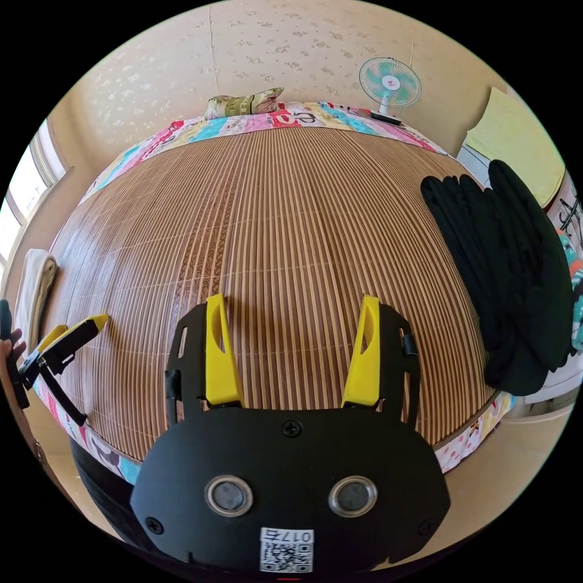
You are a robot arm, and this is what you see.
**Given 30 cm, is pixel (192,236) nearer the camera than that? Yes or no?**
Yes.

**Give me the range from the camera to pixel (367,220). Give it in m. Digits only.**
0.231

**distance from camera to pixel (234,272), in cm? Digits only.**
19.2

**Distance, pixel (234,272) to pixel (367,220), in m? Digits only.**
0.205

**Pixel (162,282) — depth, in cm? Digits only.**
18.8

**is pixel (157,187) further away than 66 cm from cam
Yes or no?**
No.

